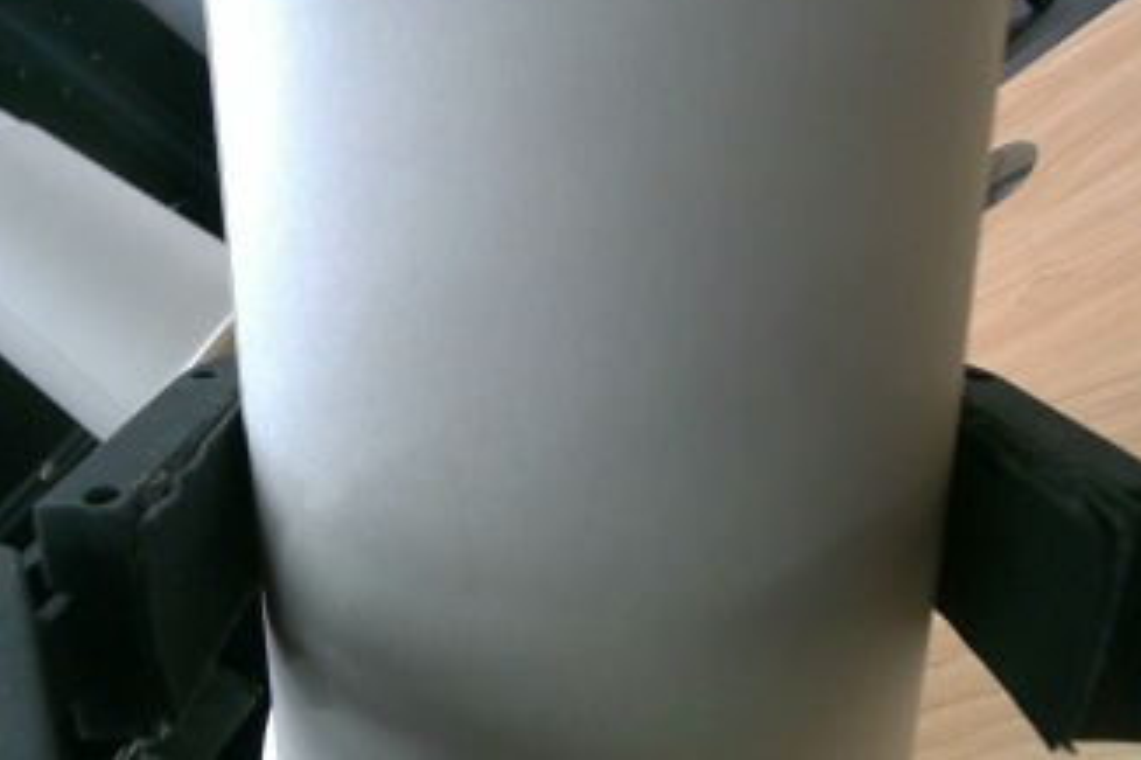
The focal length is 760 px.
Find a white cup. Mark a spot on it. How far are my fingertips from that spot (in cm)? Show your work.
Where the fingertips would meet: pixel (573, 383), depth ≈ 11.2 cm
White cup: pixel (603, 138), depth ≈ 5.3 cm
Ahead = object depth − fingertip depth = 5.3 − 11.2 = -5.9 cm
Right of the fingertips ≈ -0.3 cm
Down from the fingertips ≈ -2.1 cm
Distance = √(ahead² + right² + down²) = √((-5.9)² + (-0.3)² + (-2.1)²) = 6.3 cm
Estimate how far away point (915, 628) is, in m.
0.075
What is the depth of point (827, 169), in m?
0.055
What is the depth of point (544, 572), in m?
0.062
